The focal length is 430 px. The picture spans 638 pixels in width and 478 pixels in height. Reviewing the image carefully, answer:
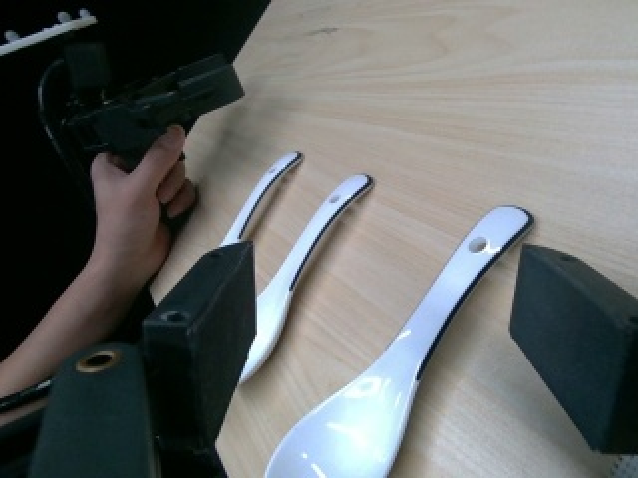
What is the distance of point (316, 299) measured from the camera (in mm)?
212

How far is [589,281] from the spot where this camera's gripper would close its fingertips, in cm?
4.9

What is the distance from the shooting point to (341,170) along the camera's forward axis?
0.245 metres

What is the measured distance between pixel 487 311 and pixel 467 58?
0.131 m

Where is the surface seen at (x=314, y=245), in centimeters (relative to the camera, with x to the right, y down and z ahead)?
(-0.2, 0.3, 21.3)

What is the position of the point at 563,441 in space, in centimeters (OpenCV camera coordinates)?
(6.5, 5.4, 11.2)

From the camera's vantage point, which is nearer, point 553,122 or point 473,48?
point 553,122

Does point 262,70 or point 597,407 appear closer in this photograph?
point 597,407

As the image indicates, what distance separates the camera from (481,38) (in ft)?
0.676

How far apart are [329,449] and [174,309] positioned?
0.101m

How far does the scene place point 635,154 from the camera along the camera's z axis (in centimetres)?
13.0

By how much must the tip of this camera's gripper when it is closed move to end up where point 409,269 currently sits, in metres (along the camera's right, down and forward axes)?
(0.022, 0.006, 0.065)

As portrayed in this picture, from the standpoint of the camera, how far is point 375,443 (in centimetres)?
14.0

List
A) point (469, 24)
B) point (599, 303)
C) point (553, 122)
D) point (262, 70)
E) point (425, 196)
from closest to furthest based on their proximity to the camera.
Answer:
point (599, 303)
point (553, 122)
point (425, 196)
point (469, 24)
point (262, 70)

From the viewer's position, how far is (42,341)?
35.2 cm

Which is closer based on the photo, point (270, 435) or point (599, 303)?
point (599, 303)

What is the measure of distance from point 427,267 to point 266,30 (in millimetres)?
396

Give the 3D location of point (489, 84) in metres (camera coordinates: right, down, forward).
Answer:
(0.076, -0.069, 0.189)

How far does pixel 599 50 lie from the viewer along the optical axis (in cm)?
15.5

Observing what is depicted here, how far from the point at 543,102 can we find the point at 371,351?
0.119 meters

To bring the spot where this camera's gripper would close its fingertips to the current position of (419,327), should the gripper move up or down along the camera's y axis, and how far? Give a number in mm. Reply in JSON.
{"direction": "down", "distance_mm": 24}

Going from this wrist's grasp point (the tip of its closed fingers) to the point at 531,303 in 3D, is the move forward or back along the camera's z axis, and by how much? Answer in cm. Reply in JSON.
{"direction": "back", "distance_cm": 2.0}

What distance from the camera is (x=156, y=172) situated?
0.331 m

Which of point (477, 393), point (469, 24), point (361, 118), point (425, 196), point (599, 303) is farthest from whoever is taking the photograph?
point (361, 118)

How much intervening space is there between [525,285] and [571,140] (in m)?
0.083

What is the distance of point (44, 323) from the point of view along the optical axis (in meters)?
0.357

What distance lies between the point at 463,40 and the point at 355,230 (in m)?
0.111
